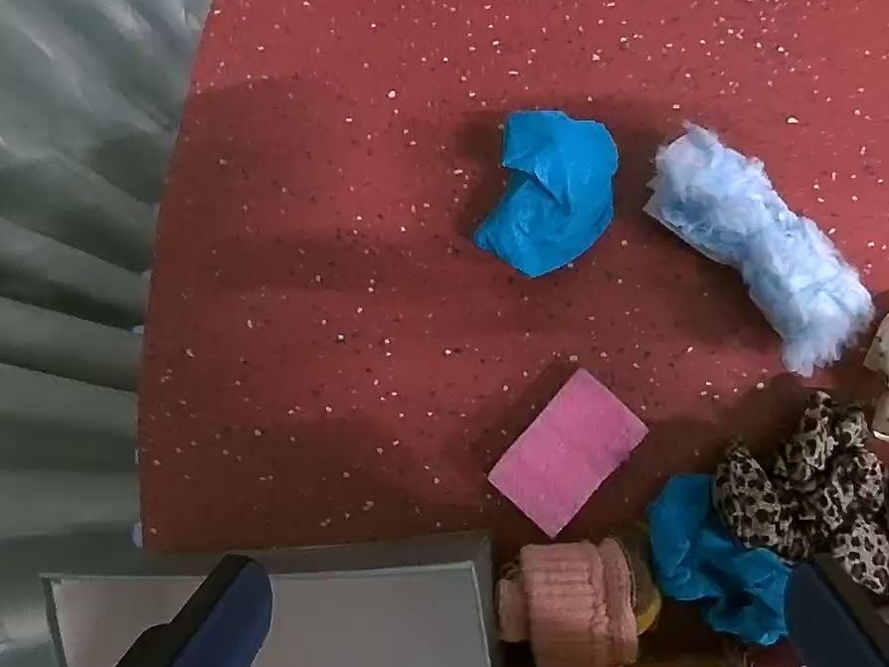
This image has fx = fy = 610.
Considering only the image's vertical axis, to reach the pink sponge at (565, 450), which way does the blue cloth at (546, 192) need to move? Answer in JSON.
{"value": "down"}
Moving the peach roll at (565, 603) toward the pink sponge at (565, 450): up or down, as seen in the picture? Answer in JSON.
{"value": "up"}
